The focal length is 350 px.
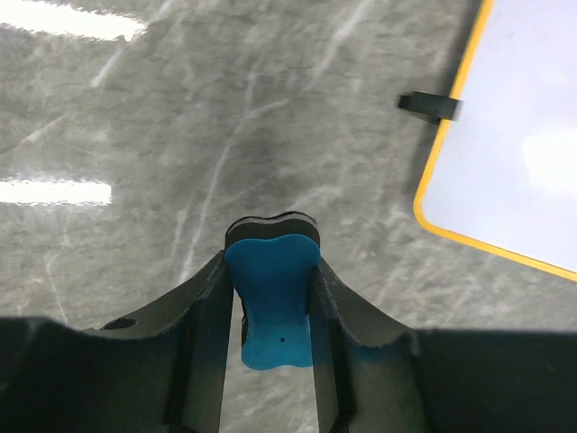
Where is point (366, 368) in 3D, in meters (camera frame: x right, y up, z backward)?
(0.011, -0.021, -0.050)

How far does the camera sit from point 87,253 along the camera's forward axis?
21.7 cm

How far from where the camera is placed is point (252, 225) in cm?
13.3

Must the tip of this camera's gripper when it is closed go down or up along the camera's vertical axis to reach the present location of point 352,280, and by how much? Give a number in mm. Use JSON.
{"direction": "down", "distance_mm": 35}

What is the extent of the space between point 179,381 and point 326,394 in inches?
1.31

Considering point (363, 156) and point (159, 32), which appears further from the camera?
point (363, 156)

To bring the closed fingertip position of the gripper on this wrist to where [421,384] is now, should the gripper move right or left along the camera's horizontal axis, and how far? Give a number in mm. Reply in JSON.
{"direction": "right", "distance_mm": 19}

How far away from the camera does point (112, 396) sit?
5.0 centimetres

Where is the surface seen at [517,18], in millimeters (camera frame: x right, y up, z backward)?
(141, 123, -214)

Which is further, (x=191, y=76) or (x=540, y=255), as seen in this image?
(x=540, y=255)

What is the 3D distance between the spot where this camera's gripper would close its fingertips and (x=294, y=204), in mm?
108

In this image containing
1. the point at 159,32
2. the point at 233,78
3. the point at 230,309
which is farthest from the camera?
the point at 233,78

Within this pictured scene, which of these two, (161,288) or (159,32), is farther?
(161,288)

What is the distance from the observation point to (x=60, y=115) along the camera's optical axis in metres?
0.184

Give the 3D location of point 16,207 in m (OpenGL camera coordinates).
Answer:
(-0.150, 0.007, -0.194)

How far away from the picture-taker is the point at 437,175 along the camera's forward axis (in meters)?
0.248

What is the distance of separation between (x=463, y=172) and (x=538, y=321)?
0.324 meters

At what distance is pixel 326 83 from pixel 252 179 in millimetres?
78

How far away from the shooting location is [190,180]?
221 mm

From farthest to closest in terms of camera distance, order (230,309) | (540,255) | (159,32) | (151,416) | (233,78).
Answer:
(540,255) → (233,78) → (159,32) → (230,309) → (151,416)

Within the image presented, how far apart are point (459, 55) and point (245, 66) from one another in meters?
0.158

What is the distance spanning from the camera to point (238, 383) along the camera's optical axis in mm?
305

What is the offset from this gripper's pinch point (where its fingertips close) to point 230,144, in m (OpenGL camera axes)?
(-0.030, 0.064, -0.072)

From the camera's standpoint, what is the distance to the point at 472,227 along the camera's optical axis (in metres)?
0.246

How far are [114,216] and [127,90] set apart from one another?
2.93 inches

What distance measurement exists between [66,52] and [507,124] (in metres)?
0.258

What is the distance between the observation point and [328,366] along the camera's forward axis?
3.08 inches
